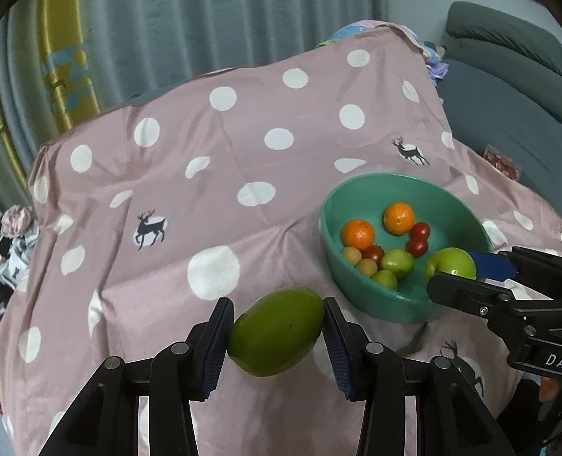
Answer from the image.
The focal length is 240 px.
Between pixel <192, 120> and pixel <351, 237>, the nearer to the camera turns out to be pixel <351, 237>.
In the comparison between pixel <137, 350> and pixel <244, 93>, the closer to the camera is pixel <137, 350>.
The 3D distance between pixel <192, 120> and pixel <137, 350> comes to 495 millimetres.
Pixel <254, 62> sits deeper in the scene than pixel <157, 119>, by 356 millimetres.
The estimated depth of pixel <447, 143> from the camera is 519 millimetres.
